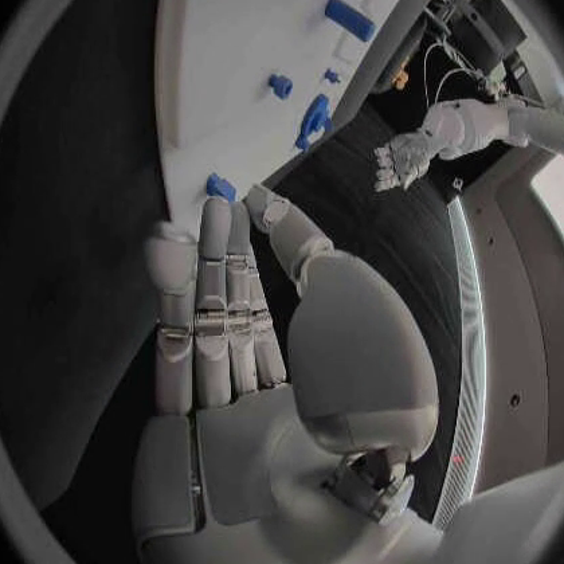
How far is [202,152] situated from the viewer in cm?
11.8

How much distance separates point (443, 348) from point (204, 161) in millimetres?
1780

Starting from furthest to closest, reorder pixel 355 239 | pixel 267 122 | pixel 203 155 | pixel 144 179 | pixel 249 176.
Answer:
pixel 355 239, pixel 249 176, pixel 267 122, pixel 203 155, pixel 144 179

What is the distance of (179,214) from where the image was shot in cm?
14.1

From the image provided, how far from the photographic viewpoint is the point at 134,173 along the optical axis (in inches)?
3.22

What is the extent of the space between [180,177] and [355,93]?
1.894 ft

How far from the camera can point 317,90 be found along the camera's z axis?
20.4 centimetres

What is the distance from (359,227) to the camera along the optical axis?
3.403 ft

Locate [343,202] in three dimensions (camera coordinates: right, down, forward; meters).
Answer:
(0.374, -0.395, 1.042)

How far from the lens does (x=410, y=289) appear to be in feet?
3.55

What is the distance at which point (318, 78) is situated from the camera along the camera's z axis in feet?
0.59

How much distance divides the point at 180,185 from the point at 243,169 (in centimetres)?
9.2

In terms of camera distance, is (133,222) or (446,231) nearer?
(133,222)

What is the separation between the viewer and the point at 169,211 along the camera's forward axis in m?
0.13

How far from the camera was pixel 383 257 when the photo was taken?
1054 millimetres

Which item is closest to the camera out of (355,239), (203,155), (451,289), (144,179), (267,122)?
(144,179)

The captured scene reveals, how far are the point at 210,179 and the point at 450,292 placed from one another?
211.5 cm

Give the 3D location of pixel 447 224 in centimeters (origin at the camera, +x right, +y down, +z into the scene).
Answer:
(216.1, -60.2, 172.8)

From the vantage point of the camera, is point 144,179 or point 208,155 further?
point 208,155

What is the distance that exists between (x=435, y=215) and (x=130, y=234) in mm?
2493

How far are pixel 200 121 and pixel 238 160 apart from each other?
0.308 ft

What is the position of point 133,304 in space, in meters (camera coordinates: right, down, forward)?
(-0.151, 0.018, 0.150)

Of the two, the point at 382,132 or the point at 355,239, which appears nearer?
the point at 355,239
